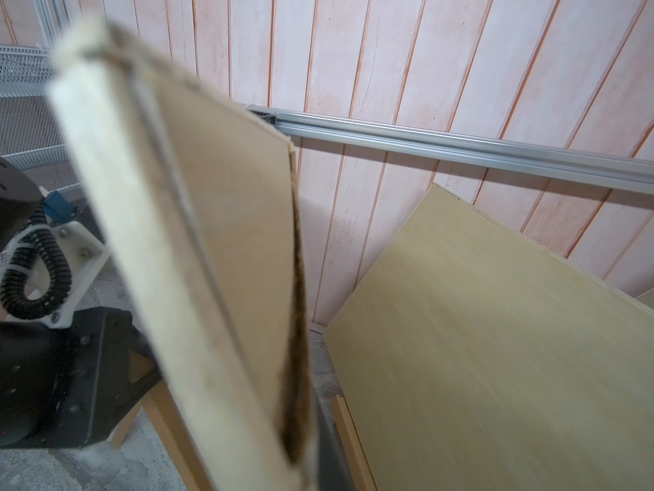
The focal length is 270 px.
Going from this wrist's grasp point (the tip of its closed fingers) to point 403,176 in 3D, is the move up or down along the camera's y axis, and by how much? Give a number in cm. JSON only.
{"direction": "up", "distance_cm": 15.4}

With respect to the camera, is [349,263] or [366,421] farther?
[349,263]

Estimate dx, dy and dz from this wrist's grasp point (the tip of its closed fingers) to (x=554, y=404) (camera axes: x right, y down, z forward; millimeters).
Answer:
(191, 68, 154)

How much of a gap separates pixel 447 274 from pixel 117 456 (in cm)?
49.4

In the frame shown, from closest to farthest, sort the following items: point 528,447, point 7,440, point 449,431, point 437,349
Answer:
point 7,440 < point 528,447 < point 449,431 < point 437,349

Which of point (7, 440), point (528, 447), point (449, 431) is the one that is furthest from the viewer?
point (449, 431)

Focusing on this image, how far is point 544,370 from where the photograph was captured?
259 mm

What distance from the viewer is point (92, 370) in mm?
129

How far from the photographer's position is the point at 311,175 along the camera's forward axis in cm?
50.1

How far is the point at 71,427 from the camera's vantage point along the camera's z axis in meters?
0.123

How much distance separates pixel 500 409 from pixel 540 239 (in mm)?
283

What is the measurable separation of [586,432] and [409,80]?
15.51 inches

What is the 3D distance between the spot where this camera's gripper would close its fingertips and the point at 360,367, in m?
0.352

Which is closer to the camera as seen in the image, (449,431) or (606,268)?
(449,431)

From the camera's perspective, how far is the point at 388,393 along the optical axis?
1.218ft

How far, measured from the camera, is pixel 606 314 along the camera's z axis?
0.242 metres

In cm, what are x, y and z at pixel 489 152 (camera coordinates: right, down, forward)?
(20.6, -11.3, 38.9)

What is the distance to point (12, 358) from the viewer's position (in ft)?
0.333

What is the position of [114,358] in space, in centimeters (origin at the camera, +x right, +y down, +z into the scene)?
(-12.0, 6.0, 14.0)

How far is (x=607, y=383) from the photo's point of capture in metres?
0.231

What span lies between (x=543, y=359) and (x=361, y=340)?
223mm

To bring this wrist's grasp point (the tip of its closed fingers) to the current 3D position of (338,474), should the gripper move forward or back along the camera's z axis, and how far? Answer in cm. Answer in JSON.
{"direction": "back", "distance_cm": 3.4}

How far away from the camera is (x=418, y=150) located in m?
0.404

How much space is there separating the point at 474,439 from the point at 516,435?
0.119 feet

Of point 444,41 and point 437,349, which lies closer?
point 437,349

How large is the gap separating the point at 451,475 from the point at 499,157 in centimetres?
34.4

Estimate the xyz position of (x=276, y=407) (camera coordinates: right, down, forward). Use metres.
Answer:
(-0.015, 0.042, 0.076)
